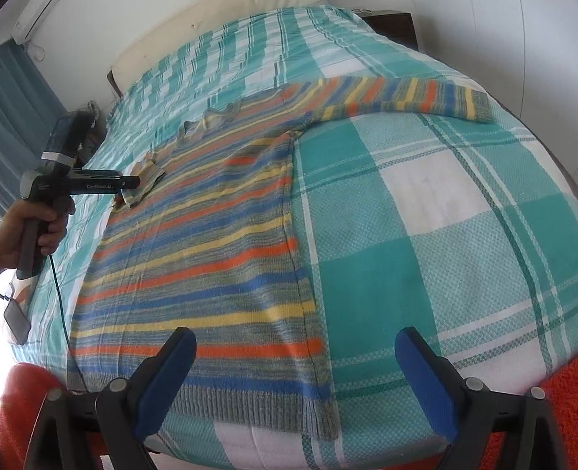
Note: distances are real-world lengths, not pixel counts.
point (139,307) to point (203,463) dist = 17.4 centimetres
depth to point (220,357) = 17.4 centimetres
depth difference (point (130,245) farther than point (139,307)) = 7.9 centimetres
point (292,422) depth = 13.7 centimetres
